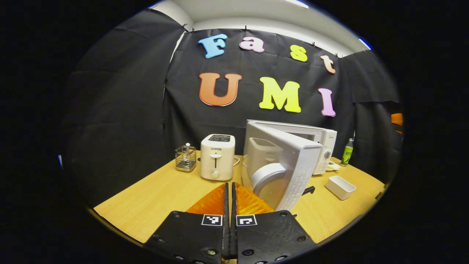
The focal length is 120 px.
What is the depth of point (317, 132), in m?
0.377
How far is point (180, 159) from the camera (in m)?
0.439
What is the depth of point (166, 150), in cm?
79.4
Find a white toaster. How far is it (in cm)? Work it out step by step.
Location: (217, 144)
Edge pixels: (200, 156), (233, 158)
Size in the image = sqrt((233 - 200)**2 + (158 - 156)**2) = 33 px
True size ~ 11.2 cm
Distance = focal length * true size / size in the image = 120 * 11.2 / 33 = 40.7 cm
